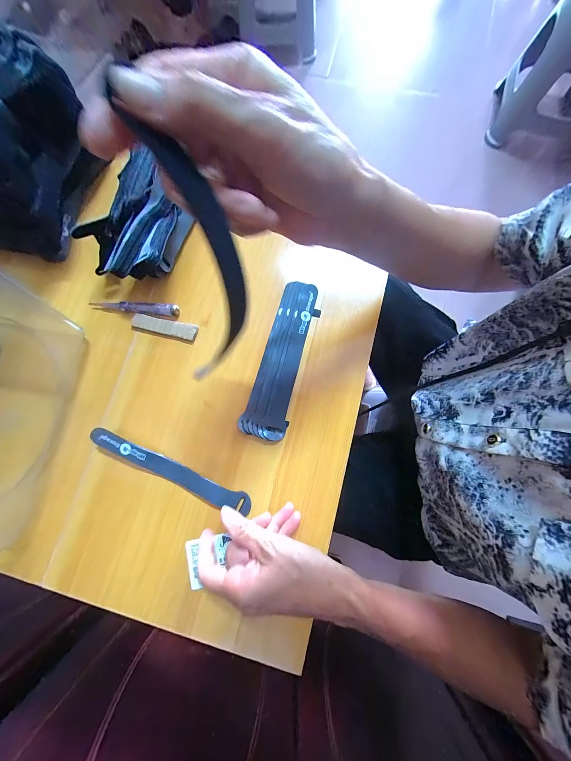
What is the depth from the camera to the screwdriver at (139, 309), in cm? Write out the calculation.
Edges: (88, 304), (179, 311)
Physical size parallel to the image plane ≈ 11.7 cm
Size in pixels = √((179 − 88)² + (311 − 304)²) = 91 px
Focal length ≈ 260 px
Distance = focal length × physical size ÷ size in pixels = 260 × 11.7 ÷ 91 = 33.4 cm
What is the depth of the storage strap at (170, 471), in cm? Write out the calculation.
Edges: (89, 436), (250, 510)
Physical size parallel to the image plane ≈ 20.5 cm
Size in pixels = √((250 − 89)² + (510 − 436)²) = 177 px
Distance = focal length × physical size ÷ size in pixels = 260 × 20.5 ÷ 177 = 30.1 cm
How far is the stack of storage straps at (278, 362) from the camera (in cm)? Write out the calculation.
Edges: (312, 284), (257, 438)
Physical size parallel to the image plane ≈ 20.4 cm
Size in pixels = √((312 − 257)² + (438 − 284)²) = 164 px
Distance = focal length × physical size ÷ size in pixels = 260 × 20.4 ÷ 164 = 32.3 cm
